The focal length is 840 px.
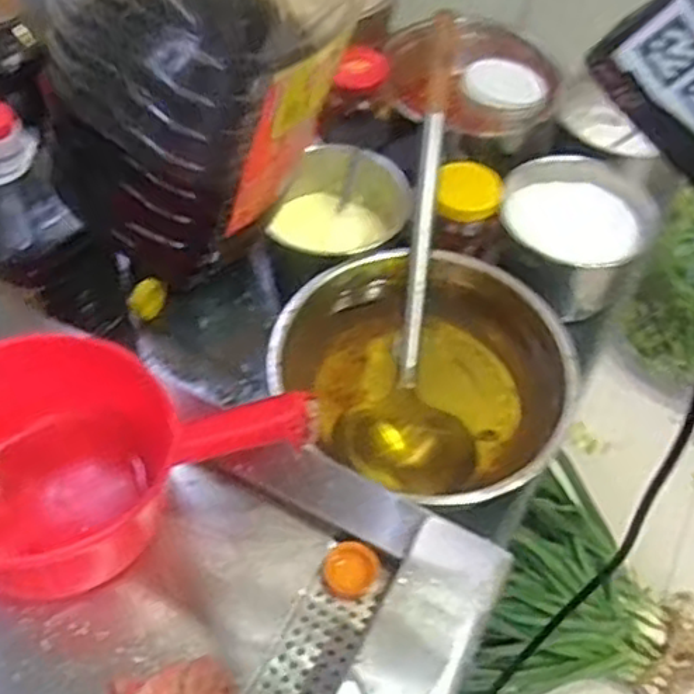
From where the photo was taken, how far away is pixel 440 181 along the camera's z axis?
34.13 inches

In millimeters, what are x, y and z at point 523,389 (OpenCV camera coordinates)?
(175, 42, 840)

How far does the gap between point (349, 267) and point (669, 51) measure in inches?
23.73

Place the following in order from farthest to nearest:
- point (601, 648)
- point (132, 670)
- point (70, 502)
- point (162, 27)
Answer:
1. point (601, 648)
2. point (70, 502)
3. point (132, 670)
4. point (162, 27)

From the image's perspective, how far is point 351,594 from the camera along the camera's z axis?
653 millimetres

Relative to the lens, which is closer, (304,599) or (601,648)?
(304,599)

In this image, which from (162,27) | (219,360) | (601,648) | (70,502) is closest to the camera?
(162,27)

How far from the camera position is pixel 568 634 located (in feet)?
4.507

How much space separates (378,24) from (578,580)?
0.896m

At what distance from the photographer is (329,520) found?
67.0 centimetres

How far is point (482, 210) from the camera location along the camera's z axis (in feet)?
2.847

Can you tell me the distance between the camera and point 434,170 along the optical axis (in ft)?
2.814

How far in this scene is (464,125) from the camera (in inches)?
36.95

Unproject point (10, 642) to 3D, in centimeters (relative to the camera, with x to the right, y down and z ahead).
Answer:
(-25.0, 22.0, 61.7)

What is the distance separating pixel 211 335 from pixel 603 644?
2.819 feet

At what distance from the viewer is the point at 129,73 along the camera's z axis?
42.0cm

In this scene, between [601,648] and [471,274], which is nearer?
[471,274]

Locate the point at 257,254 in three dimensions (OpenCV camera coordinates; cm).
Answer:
(-10.0, -10.3, 93.3)

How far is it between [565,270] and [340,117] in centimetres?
32.0

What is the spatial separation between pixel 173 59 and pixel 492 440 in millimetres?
504

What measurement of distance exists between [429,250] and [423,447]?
19.6 cm

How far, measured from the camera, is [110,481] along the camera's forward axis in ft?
2.325

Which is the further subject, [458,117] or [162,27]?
[458,117]
